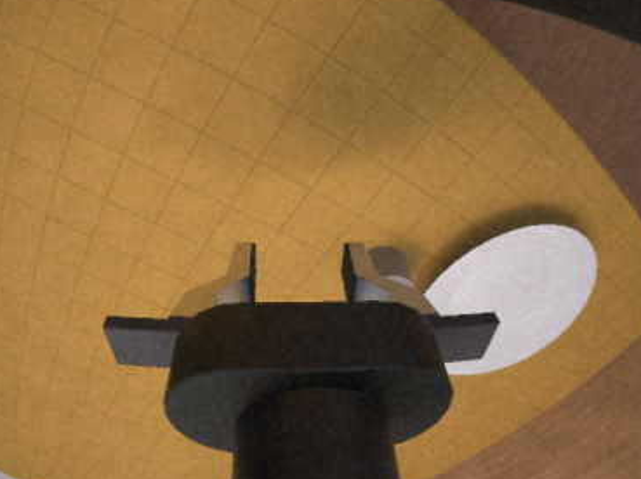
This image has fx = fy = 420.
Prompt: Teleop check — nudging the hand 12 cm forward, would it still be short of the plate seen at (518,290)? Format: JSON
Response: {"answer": false}

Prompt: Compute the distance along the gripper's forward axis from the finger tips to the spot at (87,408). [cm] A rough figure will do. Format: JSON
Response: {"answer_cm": 9}

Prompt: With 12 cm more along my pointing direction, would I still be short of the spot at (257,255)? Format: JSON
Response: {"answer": false}

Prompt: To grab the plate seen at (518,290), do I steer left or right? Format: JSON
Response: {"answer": "right"}

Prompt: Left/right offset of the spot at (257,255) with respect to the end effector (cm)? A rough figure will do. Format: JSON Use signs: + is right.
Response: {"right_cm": -2}

